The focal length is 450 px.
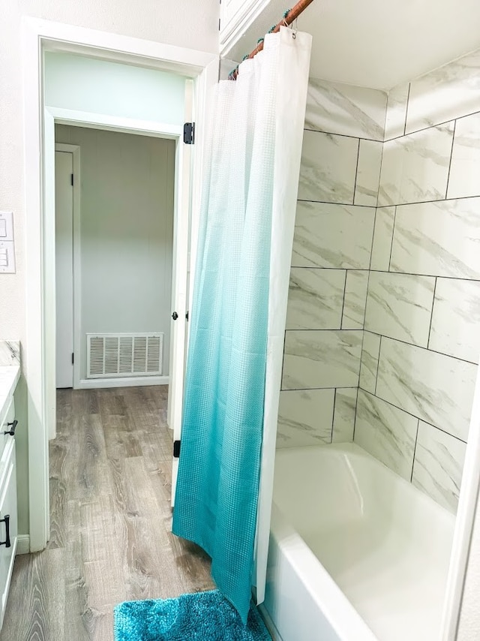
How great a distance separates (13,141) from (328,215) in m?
1.35

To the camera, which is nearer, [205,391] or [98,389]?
[205,391]

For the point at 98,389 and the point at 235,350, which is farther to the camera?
the point at 98,389

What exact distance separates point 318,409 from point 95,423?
1889 mm

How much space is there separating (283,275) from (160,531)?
56.9 inches

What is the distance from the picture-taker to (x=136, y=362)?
171 inches

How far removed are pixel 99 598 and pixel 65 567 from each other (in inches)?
9.7

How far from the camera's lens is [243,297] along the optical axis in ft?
5.05

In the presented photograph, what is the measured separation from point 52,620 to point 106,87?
281 cm

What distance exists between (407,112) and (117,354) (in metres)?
3.19

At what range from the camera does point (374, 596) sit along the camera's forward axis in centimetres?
169

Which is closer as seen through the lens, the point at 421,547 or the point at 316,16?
the point at 316,16

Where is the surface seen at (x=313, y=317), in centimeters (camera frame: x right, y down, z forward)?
(35, -2, 217)

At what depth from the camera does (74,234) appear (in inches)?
155

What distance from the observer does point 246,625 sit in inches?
64.4

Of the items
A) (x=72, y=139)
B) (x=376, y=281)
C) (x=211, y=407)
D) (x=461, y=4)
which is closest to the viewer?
(x=461, y=4)

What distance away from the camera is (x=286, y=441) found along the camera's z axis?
2.23 metres

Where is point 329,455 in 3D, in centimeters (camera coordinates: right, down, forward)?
(44, 66, 221)

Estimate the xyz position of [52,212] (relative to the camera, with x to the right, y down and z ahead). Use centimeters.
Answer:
(-122, -70, 293)

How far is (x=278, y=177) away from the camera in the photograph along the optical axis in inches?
56.9

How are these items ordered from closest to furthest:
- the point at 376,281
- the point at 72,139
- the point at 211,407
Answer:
the point at 211,407
the point at 376,281
the point at 72,139

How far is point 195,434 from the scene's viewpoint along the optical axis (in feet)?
6.15

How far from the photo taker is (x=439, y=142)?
180 centimetres
